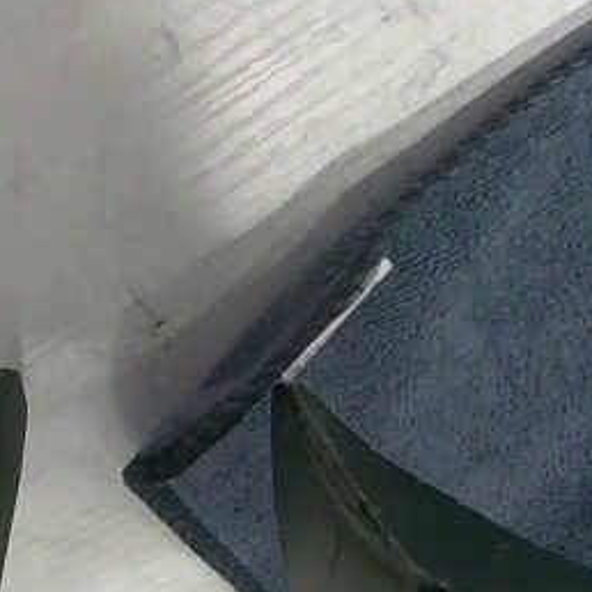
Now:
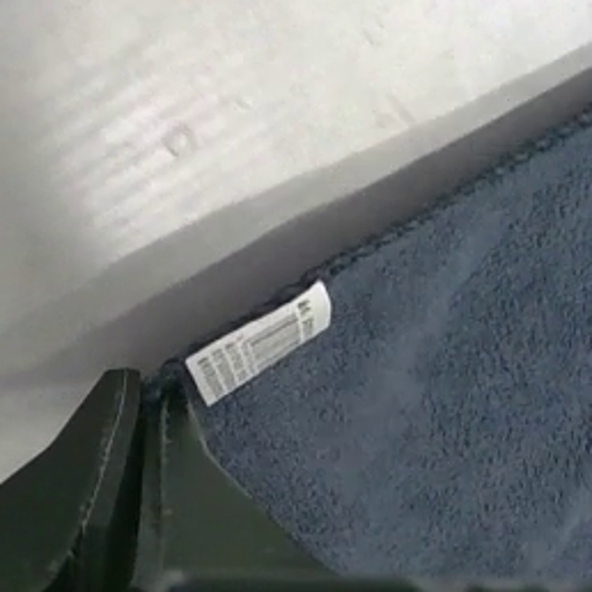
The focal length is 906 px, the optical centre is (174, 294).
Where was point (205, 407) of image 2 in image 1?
moved
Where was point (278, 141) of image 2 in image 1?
[272, 41]
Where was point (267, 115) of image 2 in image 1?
[257, 13]
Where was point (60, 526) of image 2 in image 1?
on the gripper
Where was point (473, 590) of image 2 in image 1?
on the gripper
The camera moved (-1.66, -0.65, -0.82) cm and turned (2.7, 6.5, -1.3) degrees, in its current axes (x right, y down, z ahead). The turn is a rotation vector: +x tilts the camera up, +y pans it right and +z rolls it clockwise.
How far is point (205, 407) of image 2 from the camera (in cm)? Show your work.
In image 1: it moved, so can't triangulate
Depth by eye ≈ 15.8 cm
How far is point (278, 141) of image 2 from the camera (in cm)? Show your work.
In image 1: (272, 41)
Lens distortion: small
With the camera's turn undone = (272, 41) rotated by (-2.7, -6.5, 1.3) degrees = (173, 89)
Parallax in x = 173 - 278 = -105 px
Pixels from centre = 173 - 174 = -1 px
Depth = (focal length × move right - pixels from centre × move ahead) / parallax = (906 × (-1.66) - (-1) × (-0.82)) / (-105) = (-1503.96 - 0.82) / (-105) = -1504.78 / (-105) = 14.3 cm
